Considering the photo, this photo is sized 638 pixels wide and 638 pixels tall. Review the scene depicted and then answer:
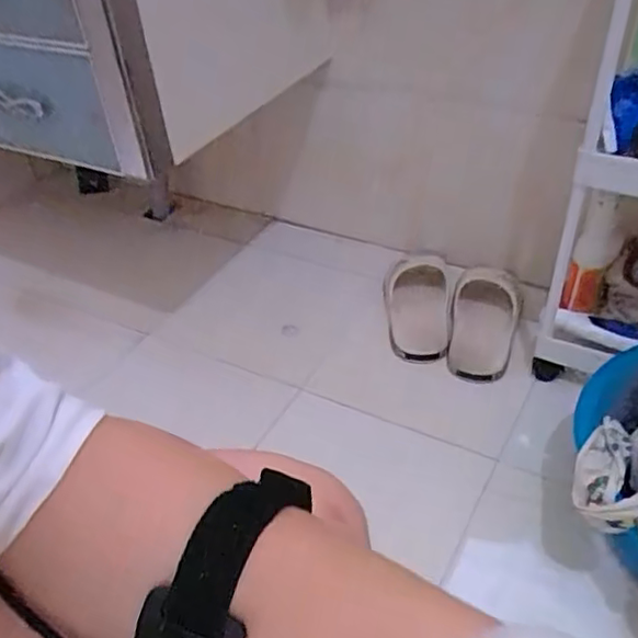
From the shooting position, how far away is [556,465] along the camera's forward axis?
84.4cm

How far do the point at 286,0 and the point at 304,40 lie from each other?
0.065 meters

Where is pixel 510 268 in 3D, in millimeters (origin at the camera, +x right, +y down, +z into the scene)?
(314, -81, 1121)

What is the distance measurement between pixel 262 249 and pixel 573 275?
56.8 centimetres

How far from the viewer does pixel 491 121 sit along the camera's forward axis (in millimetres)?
1003

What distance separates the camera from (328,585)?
20.3cm

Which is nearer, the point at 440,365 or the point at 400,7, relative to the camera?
the point at 400,7

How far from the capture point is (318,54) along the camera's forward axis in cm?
105.6

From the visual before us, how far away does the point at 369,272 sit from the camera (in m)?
1.159

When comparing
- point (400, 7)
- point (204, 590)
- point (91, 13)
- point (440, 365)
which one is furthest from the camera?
point (440, 365)

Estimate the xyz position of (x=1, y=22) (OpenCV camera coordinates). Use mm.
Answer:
(-369, -342, 794)

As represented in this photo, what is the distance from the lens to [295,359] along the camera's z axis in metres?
1.107

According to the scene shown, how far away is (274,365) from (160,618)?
2.874ft

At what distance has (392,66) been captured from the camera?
1.006 metres

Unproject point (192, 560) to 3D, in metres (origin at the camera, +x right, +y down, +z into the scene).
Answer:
(-0.042, 0.080, 0.214)

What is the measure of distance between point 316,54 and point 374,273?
35.5 cm

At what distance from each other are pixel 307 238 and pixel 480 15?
498 millimetres

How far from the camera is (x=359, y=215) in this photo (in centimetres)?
126.1

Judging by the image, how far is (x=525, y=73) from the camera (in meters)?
0.929

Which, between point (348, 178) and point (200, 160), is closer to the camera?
point (348, 178)

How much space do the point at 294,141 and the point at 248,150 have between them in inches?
4.31

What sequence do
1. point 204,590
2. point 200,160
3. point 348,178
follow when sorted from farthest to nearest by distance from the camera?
point 200,160 → point 348,178 → point 204,590
